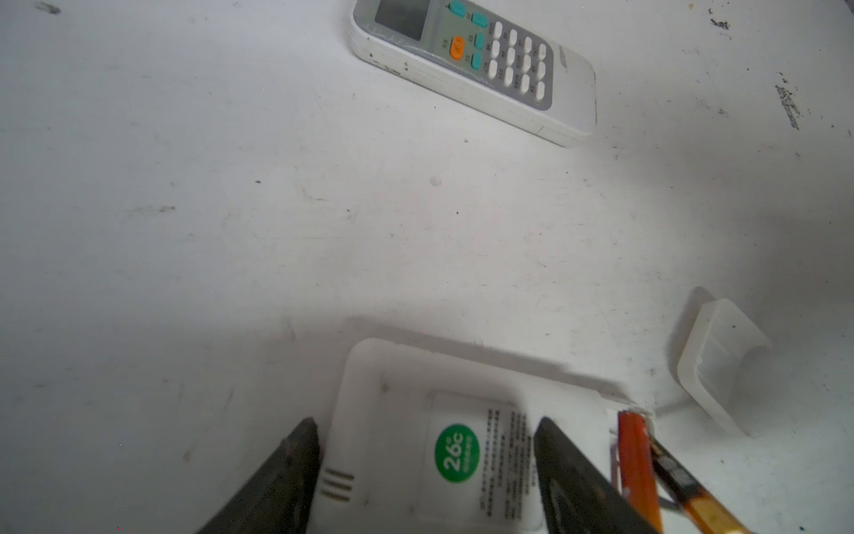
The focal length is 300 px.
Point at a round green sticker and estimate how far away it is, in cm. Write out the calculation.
Position in the image: (458, 447)
Edges: (435, 453), (479, 453)
Apparent span = 479 - 435 = 44 px
Physical span: about 1.4 cm
Distance = focal length * physical span / apparent span = 300 * 1.4 / 44 = 9.5 cm
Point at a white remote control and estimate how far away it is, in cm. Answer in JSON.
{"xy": [446, 45], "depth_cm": 14.4}
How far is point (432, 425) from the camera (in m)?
0.092
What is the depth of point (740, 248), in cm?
18.9
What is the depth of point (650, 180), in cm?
18.3
